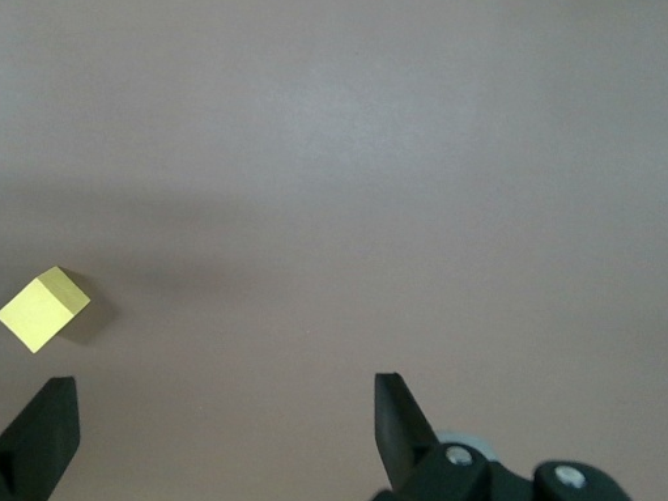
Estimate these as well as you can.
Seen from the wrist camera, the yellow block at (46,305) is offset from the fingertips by 218 millimeters left.
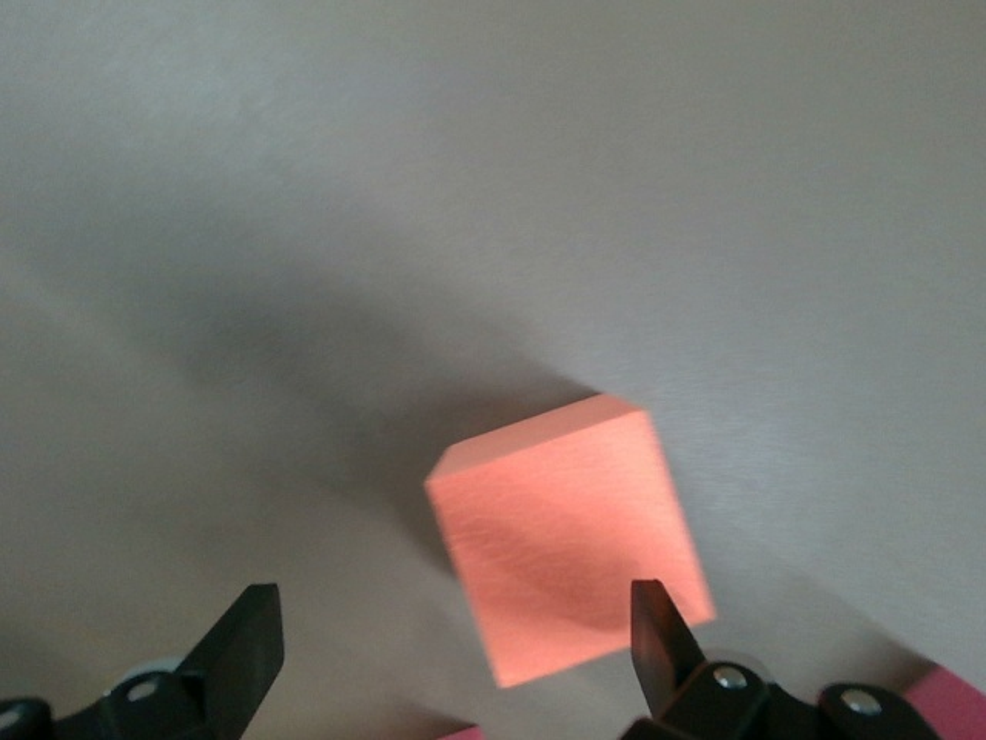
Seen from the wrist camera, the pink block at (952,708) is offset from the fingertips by 168 millimeters right.
